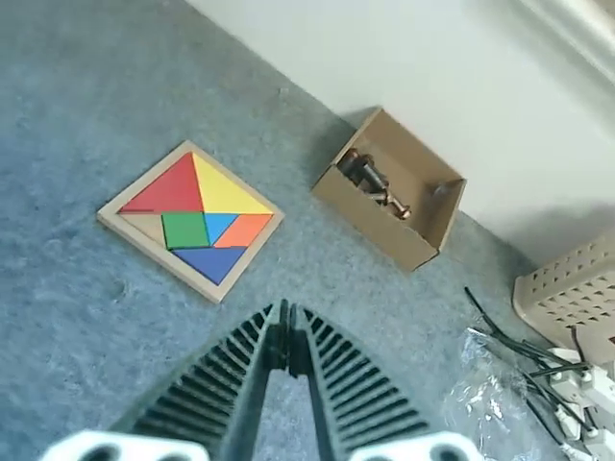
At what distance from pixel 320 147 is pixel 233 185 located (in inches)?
5.81

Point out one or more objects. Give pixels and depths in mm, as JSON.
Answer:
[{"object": "tray", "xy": [126, 224], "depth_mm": 352}, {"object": "white perforated basket", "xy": [576, 294], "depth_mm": 502}, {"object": "box", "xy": [394, 200], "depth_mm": 520}]

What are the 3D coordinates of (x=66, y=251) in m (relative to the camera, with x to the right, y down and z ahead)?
(-0.190, 0.015, 0.328)

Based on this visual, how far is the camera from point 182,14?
520 millimetres

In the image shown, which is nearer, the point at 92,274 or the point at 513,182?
the point at 92,274

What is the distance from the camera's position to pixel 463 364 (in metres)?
0.46

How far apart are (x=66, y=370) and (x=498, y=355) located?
42.7cm

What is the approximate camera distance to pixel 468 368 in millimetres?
464

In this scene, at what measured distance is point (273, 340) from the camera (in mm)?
114

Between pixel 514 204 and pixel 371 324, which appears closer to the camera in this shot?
pixel 371 324

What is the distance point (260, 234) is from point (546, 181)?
379 millimetres

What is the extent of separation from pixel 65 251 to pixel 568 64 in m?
0.51

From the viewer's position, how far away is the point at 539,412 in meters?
0.49

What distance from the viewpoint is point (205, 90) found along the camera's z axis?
47.8 centimetres

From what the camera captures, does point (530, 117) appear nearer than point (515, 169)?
Yes

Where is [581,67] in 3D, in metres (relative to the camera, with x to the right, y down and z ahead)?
(0.277, -0.172, 0.457)

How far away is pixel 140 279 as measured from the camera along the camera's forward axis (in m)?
0.34

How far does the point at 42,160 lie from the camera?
1.156 feet
